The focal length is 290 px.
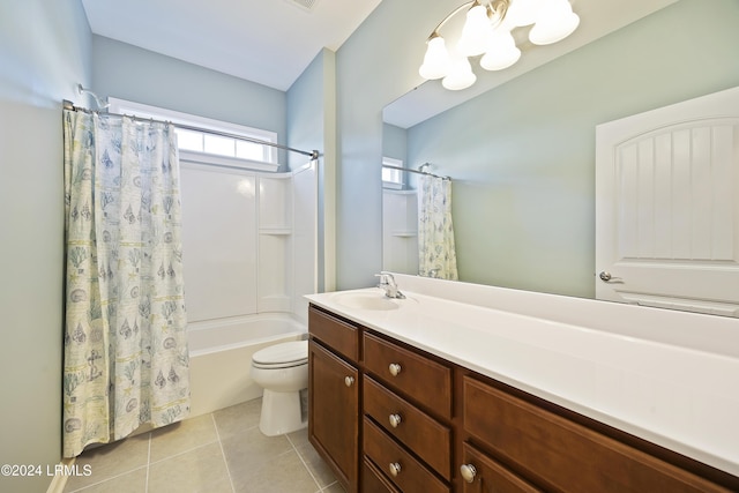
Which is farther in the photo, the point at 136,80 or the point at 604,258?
the point at 136,80

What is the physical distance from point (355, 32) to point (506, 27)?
4.14ft

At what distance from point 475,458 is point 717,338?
26.3 inches

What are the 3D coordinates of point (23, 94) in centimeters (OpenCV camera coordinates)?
(-124, -54, 102)

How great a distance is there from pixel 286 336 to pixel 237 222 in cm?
120

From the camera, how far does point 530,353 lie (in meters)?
0.75

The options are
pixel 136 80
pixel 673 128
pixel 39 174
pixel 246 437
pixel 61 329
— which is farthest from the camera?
pixel 136 80

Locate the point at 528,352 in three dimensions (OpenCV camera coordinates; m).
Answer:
(0.42, 0.28, 0.76)

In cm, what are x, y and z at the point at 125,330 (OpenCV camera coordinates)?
(-138, 48, 162)

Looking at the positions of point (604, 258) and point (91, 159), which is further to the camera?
point (91, 159)

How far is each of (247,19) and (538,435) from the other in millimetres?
2635

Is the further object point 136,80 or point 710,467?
point 136,80

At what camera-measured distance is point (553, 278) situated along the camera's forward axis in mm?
1042

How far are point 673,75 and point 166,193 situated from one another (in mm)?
2380

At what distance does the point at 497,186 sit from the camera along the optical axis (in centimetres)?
123

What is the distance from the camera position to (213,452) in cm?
158

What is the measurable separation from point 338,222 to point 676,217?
70.6 inches

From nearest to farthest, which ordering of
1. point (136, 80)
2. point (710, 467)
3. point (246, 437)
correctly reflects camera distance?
1. point (710, 467)
2. point (246, 437)
3. point (136, 80)

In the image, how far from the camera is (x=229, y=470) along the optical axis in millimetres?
1452

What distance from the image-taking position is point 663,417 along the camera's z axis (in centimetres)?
47

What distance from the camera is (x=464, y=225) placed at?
1356mm

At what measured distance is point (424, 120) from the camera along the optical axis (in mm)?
1552

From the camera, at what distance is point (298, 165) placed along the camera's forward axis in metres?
2.70
